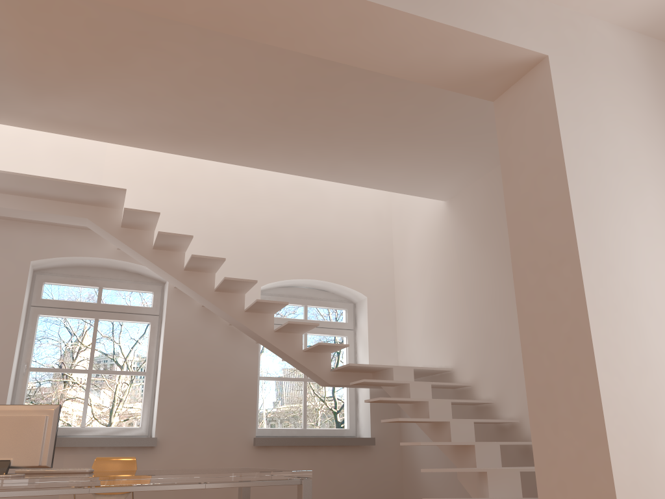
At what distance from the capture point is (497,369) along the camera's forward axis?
200 inches

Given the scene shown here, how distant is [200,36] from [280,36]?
84 centimetres

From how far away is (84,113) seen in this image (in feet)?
14.8

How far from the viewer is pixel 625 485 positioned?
255 cm

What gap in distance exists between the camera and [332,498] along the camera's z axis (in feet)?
19.6

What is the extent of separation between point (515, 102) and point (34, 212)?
4.12 m

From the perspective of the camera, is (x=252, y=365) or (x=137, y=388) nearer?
(x=252, y=365)

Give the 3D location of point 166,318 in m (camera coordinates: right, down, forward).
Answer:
(-1.70, 0.71, 5.89)

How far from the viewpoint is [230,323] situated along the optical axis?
566 centimetres

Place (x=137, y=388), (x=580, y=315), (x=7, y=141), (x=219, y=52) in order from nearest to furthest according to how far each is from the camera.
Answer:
(x=580, y=315)
(x=219, y=52)
(x=7, y=141)
(x=137, y=388)

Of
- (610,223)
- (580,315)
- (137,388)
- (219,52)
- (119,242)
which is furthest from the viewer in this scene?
(137,388)

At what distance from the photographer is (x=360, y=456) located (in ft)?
20.4

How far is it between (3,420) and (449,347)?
3.92 meters

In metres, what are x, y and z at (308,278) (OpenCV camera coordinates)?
(-0.27, 0.33, 6.63)

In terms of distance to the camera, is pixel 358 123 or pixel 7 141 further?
pixel 7 141

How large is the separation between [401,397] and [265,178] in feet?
10.0

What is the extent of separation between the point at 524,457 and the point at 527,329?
6.51ft

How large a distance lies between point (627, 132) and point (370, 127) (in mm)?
2016

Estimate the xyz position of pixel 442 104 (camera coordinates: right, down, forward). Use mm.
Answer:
(847, -1117, 4432)

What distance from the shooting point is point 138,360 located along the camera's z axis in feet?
25.1

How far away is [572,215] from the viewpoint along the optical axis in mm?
2947

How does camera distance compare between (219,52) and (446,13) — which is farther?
(219,52)

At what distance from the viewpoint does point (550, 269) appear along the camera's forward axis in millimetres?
3048
